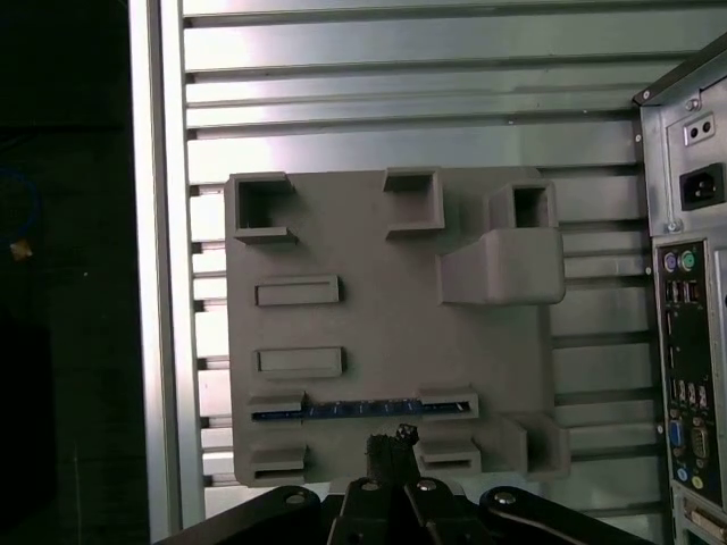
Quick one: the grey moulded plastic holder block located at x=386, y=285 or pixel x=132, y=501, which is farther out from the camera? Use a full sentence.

Out of pixel x=132, y=501 and the grey moulded plastic holder block located at x=386, y=285, the one further from the camera is pixel x=132, y=501.

